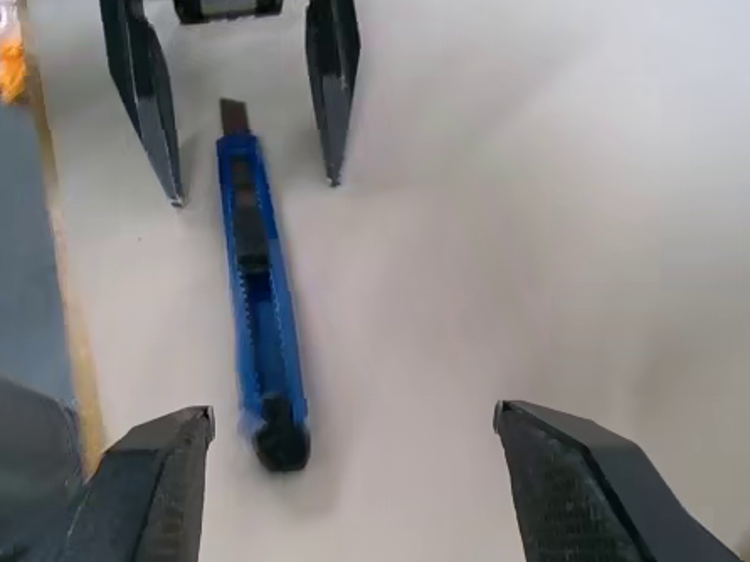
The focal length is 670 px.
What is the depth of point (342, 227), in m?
0.203
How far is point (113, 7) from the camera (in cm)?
19.8
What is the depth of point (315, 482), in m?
0.159
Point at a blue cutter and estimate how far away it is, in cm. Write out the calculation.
Position in the image: (266, 347)
Edges: (231, 287), (288, 282)
Size in pixels = √((288 − 231)² + (287 − 282)²) = 57 px
True size ≈ 1.6 cm
Distance from the camera = focal length × true size / size in pixels = 670 × 1.6 / 57 = 18.8 cm
